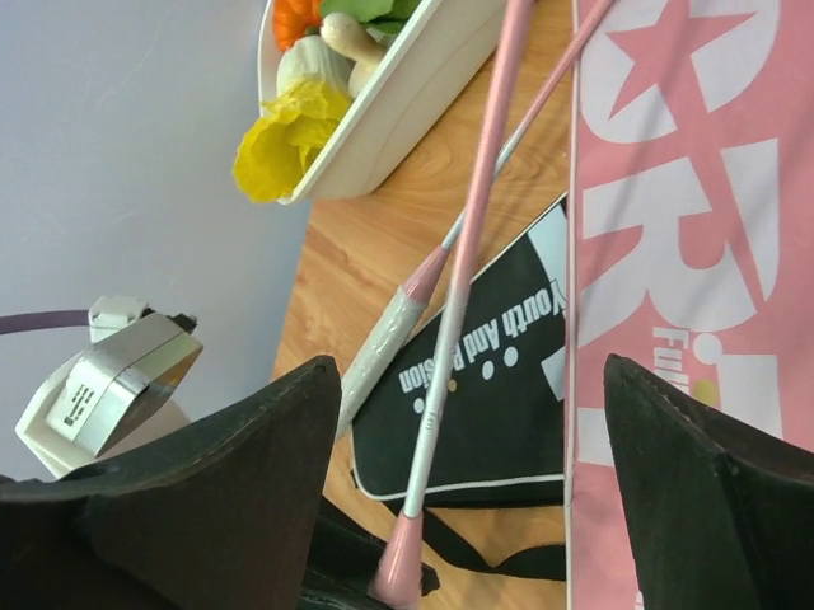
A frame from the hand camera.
Question: Going 8 in along the direction the fingers point: short of the mushroom at pixel (345, 34) still? Yes or no?
Answer: yes

Question: Going 7 in along the direction the fingers point: short of the pink cover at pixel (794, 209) still? Yes or no?
Answer: no

Question: sideways offset the pink cover vs gripper
[inches] Answer in a sentence.
Answer: I'd say 5.1 in right.

Question: Tell me the sideways offset of the mushroom at pixel (345, 34) relative to the end effector. [inches] Tell me briefly.
Answer: Should be 3.8 in left.

